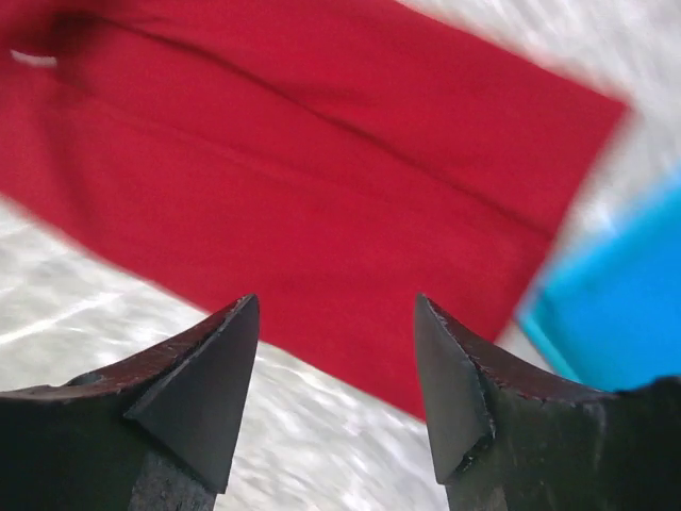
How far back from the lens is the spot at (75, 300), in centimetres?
about 32.2 cm
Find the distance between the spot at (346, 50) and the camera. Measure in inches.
about 11.5 in
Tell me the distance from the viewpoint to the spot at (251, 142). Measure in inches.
about 11.9 in
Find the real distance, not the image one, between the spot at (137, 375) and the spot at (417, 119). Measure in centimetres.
about 25.5 cm
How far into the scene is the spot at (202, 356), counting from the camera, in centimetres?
about 9.4 cm
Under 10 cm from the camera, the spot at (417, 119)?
no
